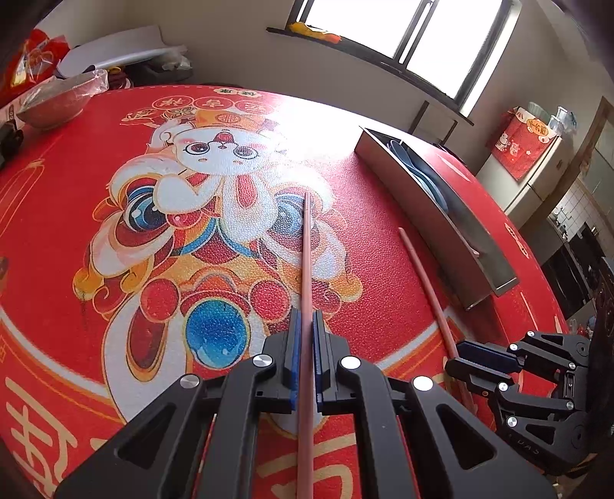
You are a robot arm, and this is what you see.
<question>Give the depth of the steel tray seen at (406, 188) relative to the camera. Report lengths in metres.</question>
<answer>0.243 metres</answer>
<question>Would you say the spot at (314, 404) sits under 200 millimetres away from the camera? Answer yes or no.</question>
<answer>Yes</answer>
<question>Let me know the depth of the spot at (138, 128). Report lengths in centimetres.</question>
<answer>21.3 centimetres</answer>
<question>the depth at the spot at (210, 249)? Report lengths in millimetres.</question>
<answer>145 millimetres</answer>
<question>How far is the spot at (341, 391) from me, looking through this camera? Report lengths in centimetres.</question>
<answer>6.8 centimetres</answer>
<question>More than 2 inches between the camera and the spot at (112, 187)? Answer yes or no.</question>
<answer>Yes</answer>
